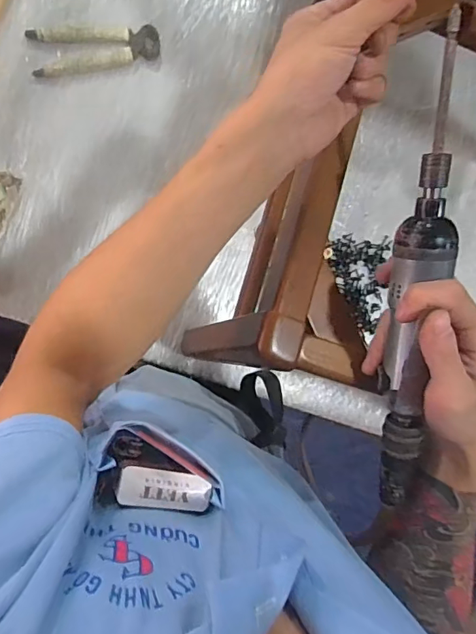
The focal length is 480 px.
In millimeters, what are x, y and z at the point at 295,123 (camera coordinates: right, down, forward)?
(36, -122, 306)

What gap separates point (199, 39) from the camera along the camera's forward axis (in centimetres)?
77.9

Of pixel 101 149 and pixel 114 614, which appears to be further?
pixel 101 149

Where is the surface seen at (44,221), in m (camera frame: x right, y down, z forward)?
(-0.299, -0.148, 0.729)

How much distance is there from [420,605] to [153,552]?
0.927 feet

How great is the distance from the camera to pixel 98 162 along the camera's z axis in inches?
29.05

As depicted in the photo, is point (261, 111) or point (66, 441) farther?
point (261, 111)

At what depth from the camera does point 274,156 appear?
317 mm

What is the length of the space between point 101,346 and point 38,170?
503mm

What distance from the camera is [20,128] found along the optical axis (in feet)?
2.353

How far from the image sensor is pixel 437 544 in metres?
0.390

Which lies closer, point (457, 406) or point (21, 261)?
point (457, 406)

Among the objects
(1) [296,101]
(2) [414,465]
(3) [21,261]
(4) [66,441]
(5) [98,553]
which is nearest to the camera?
(5) [98,553]

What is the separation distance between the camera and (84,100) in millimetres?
731

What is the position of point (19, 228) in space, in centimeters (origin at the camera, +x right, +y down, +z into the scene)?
(-33.2, -13.5, 71.9)

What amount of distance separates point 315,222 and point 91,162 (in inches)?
19.33

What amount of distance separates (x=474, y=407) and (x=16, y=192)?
66.0 centimetres

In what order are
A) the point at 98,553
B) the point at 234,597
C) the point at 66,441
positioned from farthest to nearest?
the point at 66,441
the point at 98,553
the point at 234,597

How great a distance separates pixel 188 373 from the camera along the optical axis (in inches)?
30.69

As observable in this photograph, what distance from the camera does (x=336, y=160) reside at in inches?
15.02

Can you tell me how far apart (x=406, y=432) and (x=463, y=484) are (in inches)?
2.26

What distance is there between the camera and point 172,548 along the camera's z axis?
248 mm

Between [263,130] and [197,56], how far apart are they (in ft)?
1.871
